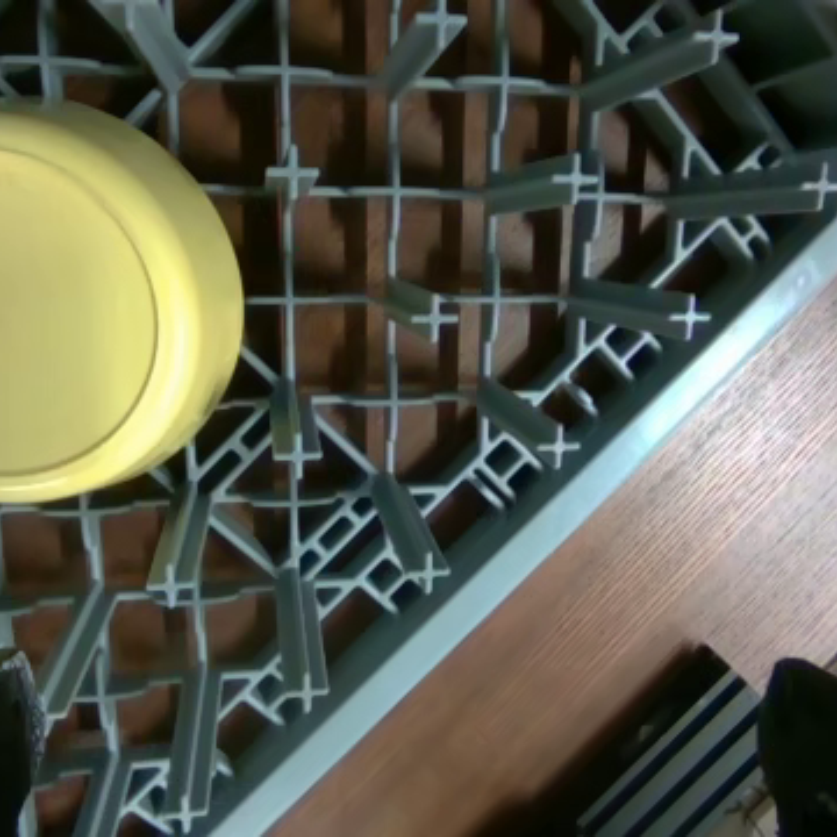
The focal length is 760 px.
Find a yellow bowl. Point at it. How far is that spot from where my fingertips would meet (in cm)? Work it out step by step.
Where the fingertips would meet: at (394, 693), depth ≈ 9.5 cm
Yellow bowl: at (12, 287), depth ≈ 18.7 cm
Ahead = object depth − fingertip depth = 18.7 − 9.5 = 9.2 cm
Right of the fingertips ≈ -9.5 cm
Down from the fingertips ≈ -6.7 cm
Total distance = √(ahead² + right² + down²) = √(9.2² + (-9.5)² + (-6.7)²) = 14.8 cm
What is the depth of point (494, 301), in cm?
29.1
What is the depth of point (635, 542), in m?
0.338
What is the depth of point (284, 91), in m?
0.256
